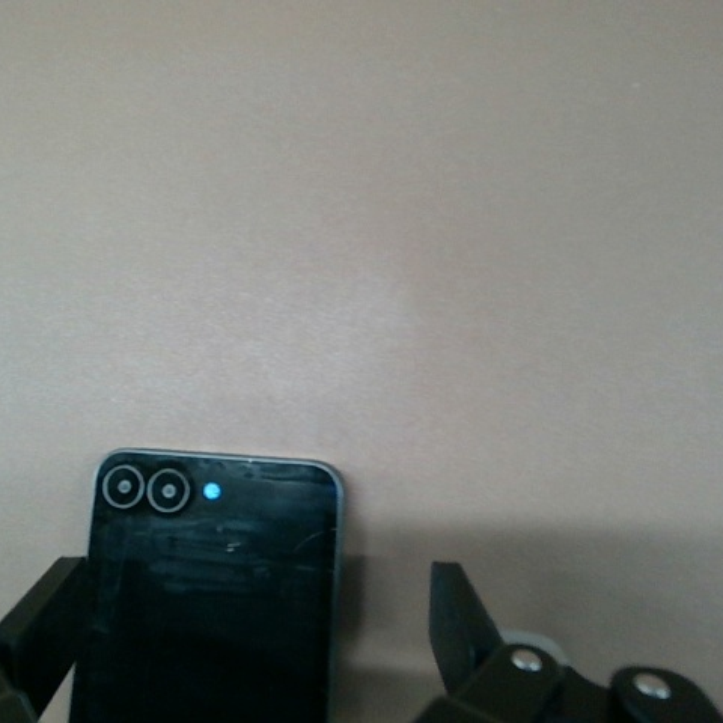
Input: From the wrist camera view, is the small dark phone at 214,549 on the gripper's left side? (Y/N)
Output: Y
